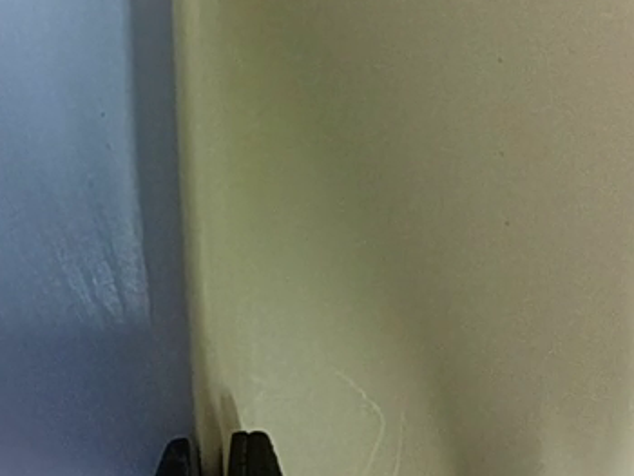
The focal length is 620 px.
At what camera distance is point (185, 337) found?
9.9 cm

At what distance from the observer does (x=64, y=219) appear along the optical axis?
8.8 cm

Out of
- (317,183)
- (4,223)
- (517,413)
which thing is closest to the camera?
(4,223)

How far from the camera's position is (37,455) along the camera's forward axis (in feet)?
0.296

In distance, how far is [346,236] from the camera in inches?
4.34

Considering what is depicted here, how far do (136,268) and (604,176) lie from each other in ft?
0.373

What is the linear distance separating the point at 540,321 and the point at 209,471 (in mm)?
81

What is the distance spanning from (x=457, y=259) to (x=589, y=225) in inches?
1.73

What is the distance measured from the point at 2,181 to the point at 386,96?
0.225 feet

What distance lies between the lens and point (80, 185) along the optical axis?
0.088 m

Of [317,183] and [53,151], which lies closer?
[53,151]

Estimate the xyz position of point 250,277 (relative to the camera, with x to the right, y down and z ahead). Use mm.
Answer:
(-11, 7, 103)

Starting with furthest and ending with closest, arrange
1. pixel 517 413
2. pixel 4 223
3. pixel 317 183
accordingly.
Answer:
pixel 517 413 > pixel 317 183 > pixel 4 223

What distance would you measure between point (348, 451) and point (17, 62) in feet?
0.301

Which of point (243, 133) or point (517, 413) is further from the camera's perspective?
point (517, 413)

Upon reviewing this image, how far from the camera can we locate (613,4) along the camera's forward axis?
0.465ft

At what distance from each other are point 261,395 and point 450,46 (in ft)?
0.248

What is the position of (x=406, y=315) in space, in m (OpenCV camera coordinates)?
(0.017, 0.015, 0.118)

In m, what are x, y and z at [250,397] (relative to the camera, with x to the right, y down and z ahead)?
(-0.011, 0.028, 0.105)

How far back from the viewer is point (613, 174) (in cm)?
14.5

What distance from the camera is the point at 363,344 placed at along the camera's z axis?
11.4 cm

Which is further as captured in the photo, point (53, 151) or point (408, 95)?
point (408, 95)

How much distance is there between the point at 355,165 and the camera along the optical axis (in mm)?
110
